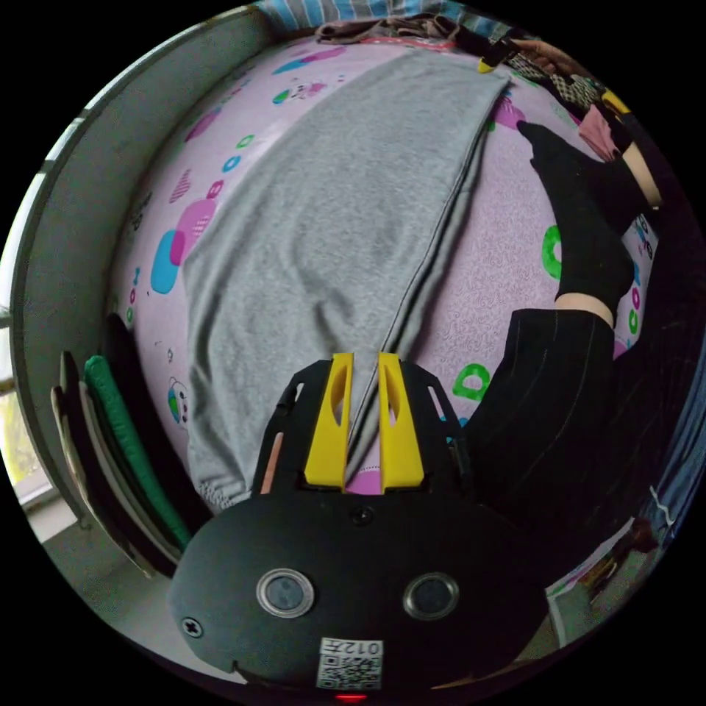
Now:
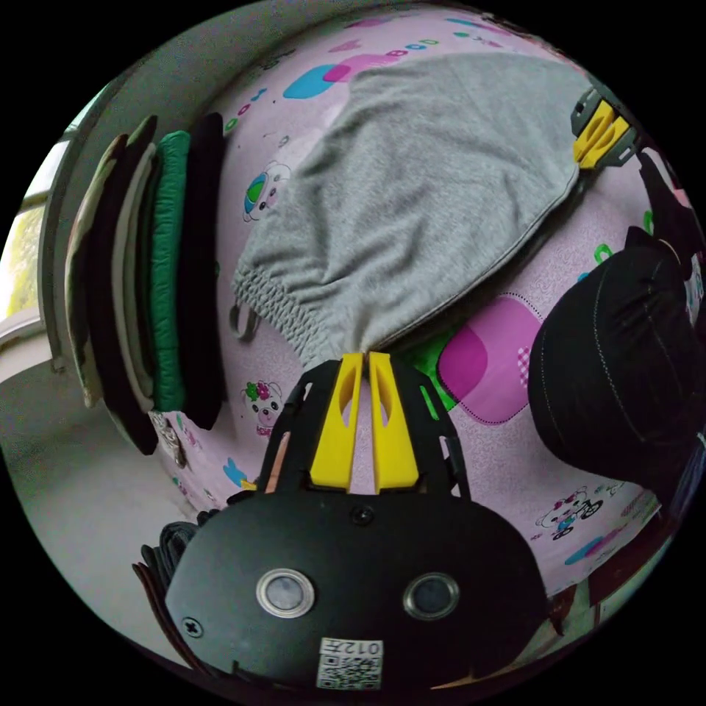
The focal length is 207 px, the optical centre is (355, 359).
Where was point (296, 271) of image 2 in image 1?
[226, 485]
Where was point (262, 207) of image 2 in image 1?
[184, 419]
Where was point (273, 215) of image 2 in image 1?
[193, 450]
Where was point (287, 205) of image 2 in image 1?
[197, 444]
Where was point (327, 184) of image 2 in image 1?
[211, 421]
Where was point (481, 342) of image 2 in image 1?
hidden
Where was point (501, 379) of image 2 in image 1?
hidden
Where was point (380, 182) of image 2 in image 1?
[239, 420]
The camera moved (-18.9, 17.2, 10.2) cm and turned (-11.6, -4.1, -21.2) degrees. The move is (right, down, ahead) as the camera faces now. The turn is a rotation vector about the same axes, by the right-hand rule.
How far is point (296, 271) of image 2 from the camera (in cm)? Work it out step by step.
Match in image 1: (226, 485)
Lens distortion: too large to triangulate
Depth by eye ~ 22.7 cm
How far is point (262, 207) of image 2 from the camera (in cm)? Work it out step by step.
Match in image 1: (184, 419)
Lens distortion: too large to triangulate
Depth by eye ~ 26.0 cm
